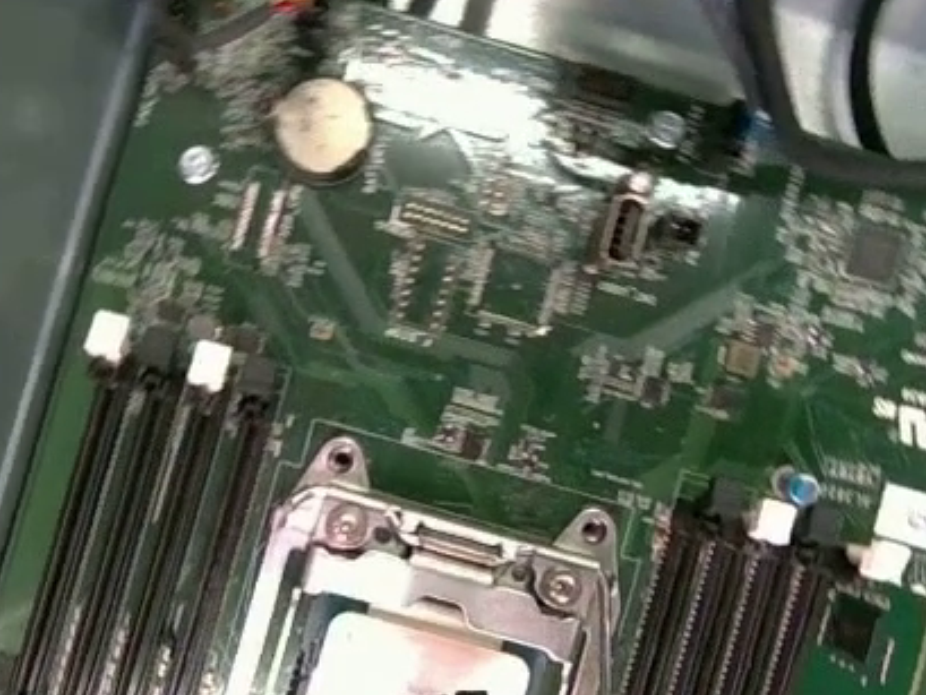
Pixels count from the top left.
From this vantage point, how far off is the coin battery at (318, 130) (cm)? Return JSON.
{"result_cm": 18.6}
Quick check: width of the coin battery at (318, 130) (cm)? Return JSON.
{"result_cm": 2.1}
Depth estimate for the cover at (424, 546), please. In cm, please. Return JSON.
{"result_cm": 18.5}
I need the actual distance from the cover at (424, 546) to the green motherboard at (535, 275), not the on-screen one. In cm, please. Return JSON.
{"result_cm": 6.2}
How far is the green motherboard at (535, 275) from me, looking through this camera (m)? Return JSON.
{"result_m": 0.193}
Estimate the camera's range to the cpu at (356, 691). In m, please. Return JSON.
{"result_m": 0.182}
